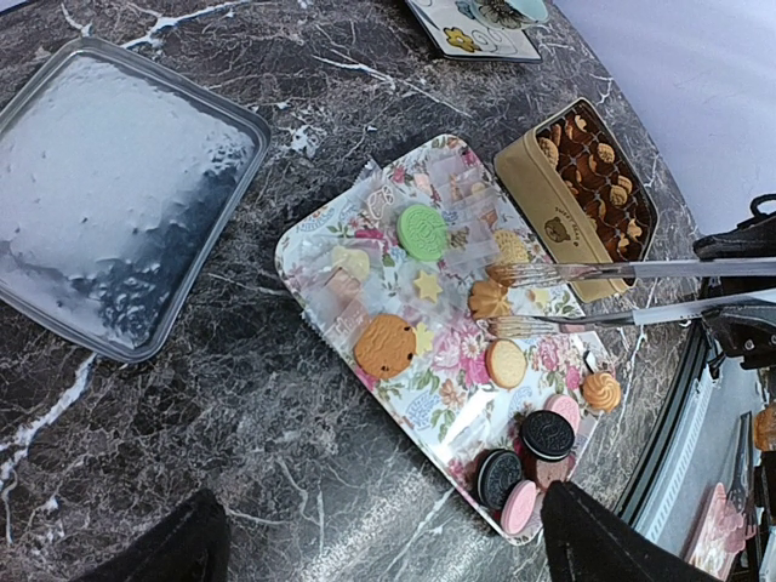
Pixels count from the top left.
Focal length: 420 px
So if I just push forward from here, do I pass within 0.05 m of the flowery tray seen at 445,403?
no
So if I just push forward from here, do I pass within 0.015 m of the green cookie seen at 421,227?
no
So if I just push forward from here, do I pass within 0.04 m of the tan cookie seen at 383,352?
no
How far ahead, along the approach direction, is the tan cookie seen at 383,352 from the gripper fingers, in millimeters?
165
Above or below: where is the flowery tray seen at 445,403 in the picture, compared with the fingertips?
above
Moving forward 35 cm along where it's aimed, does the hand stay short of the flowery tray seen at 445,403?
no
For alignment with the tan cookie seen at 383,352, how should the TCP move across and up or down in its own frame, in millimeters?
right by 1, then down by 56
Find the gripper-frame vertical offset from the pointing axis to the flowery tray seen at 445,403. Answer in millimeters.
down by 100
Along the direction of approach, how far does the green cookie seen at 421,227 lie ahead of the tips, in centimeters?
23.5
